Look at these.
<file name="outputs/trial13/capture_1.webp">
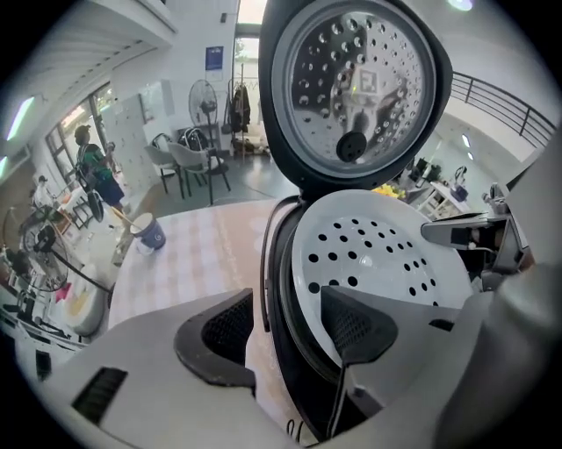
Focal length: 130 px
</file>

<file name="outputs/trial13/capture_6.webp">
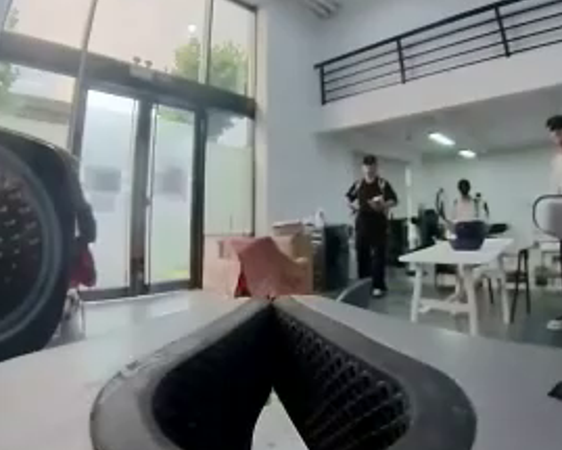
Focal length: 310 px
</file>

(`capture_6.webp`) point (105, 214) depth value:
322 centimeters
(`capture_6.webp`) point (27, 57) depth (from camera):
236 centimeters
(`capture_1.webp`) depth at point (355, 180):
17 centimeters
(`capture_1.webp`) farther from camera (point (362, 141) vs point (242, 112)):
point (242, 112)
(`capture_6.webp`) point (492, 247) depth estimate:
225 centimeters
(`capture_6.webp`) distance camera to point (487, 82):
343 centimeters
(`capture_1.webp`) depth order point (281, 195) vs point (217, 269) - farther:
point (281, 195)
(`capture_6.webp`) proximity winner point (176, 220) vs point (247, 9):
point (176, 220)
